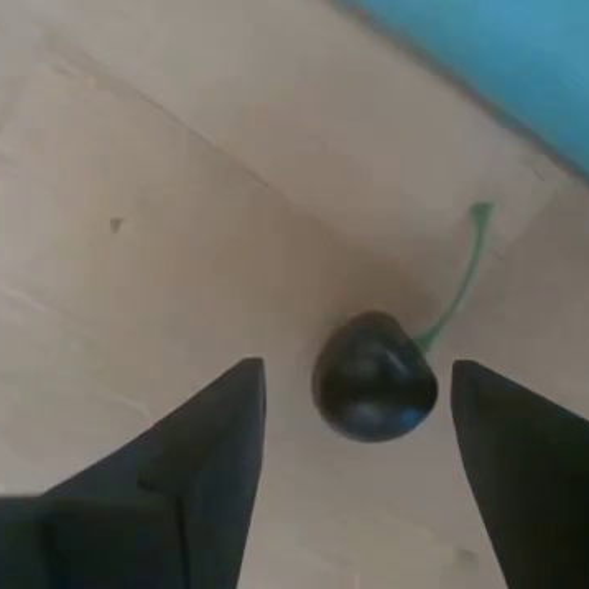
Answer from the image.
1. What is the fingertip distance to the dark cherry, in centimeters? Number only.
0.3
